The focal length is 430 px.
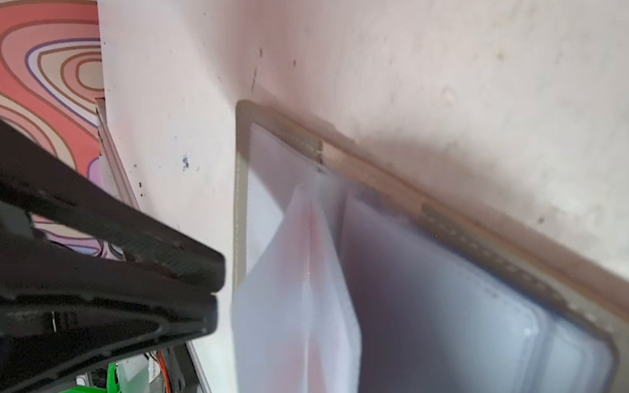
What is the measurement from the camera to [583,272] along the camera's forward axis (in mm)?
69

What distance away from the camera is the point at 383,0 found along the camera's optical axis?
10.5 centimetres

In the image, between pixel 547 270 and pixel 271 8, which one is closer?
pixel 547 270

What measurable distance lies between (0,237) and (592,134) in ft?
0.397

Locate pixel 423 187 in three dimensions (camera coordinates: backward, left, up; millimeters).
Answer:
(-99, -25, 2)

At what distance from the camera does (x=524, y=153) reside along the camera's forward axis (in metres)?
0.076

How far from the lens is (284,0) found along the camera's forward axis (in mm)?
146

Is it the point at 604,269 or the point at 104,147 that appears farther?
the point at 104,147

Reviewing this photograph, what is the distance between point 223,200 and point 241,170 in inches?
1.40

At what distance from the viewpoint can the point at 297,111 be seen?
0.147m

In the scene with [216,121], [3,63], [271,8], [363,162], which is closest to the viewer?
[363,162]

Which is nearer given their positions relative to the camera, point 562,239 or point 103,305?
point 562,239

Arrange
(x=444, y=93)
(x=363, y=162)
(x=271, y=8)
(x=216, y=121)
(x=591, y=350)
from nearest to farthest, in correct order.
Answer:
(x=591, y=350), (x=444, y=93), (x=363, y=162), (x=271, y=8), (x=216, y=121)

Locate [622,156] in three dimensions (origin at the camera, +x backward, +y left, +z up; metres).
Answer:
(-0.063, -0.047, 0.006)

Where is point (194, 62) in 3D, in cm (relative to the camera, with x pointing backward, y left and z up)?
(-23.4, 6.1, 6.3)

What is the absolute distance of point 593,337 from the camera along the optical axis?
65 millimetres

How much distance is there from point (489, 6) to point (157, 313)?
10.2cm

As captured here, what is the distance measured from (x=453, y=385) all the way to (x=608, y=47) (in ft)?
0.219

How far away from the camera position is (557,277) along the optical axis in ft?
0.238

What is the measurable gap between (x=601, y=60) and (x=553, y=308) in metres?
0.039

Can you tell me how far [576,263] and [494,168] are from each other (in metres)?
0.022

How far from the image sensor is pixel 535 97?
7.4 cm

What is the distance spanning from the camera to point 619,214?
6.4cm
